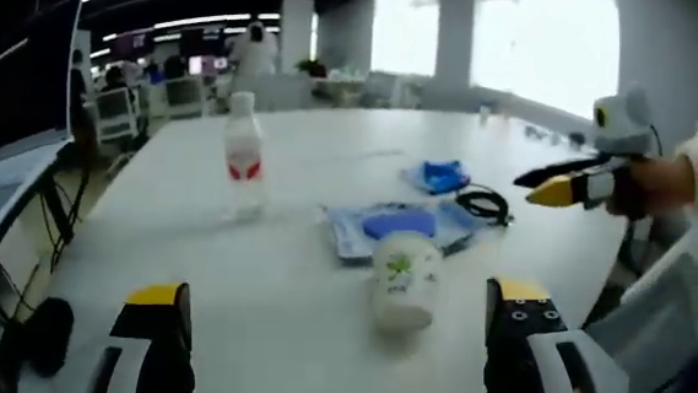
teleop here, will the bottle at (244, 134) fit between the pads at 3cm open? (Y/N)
N
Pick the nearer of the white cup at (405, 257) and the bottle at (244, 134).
the white cup
